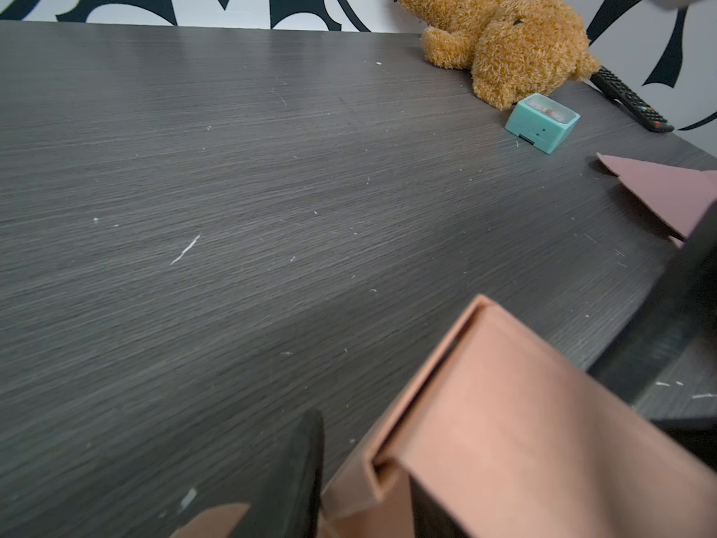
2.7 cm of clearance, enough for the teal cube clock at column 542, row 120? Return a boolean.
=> False
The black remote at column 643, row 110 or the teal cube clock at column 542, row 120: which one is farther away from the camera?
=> The black remote is the farther one.
